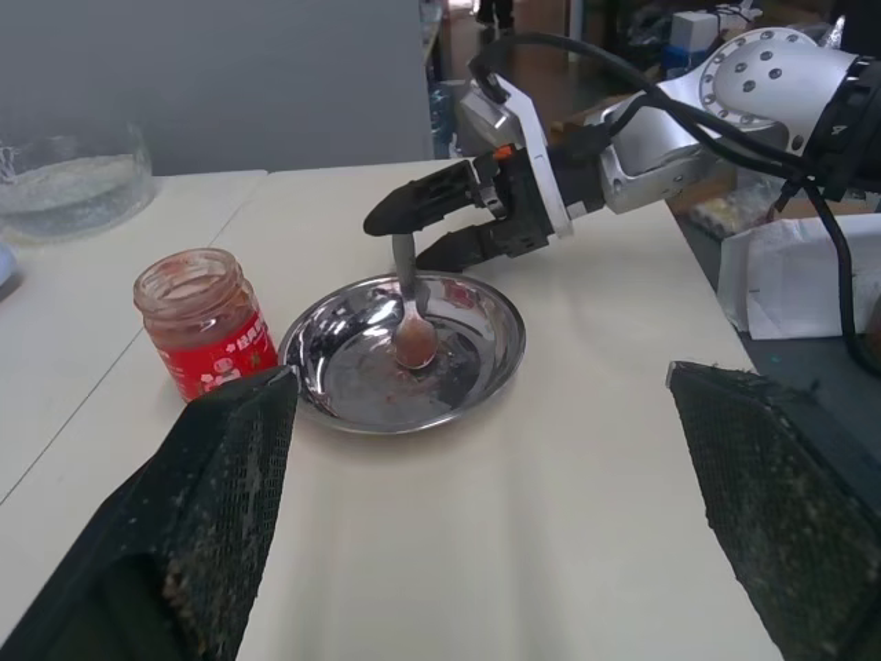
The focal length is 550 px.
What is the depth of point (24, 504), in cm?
28.9
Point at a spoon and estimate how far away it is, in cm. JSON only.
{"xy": [415, 338], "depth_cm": 33.8}
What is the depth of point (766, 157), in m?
0.282
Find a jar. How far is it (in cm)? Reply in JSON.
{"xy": [194, 296], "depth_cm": 28.7}
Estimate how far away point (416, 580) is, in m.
0.231
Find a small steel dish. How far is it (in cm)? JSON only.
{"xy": [355, 389], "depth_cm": 31.9}
